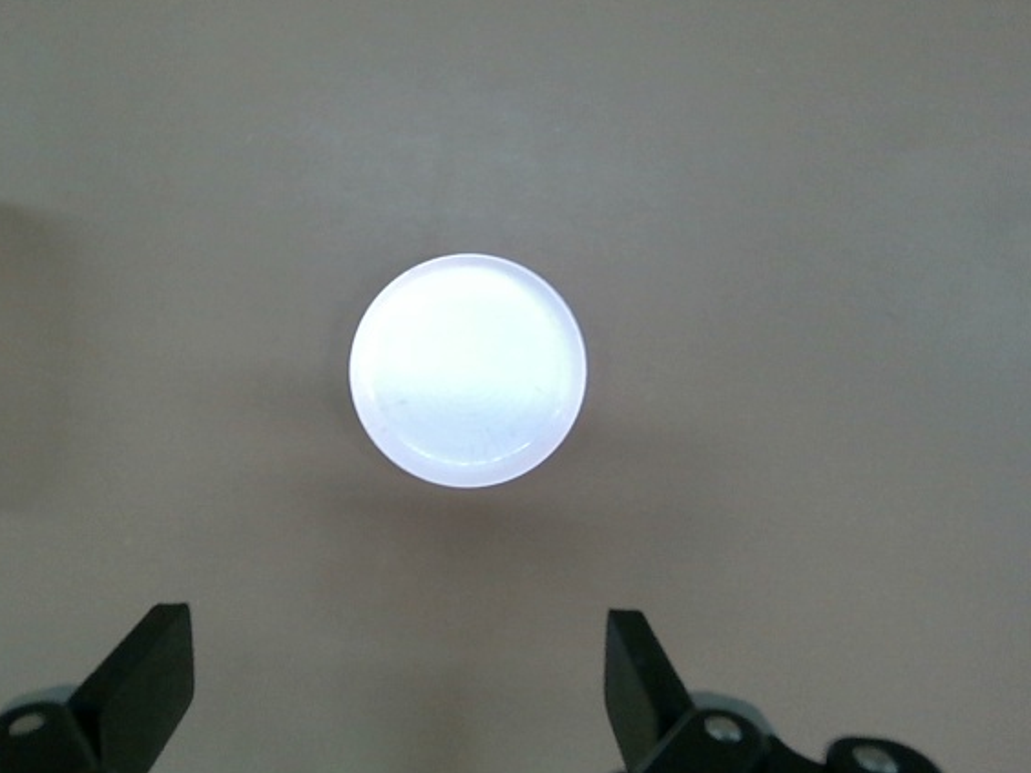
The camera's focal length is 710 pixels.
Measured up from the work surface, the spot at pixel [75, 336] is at 0.0 cm.
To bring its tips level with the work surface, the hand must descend 41.3 cm.
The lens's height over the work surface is 56.8 cm.
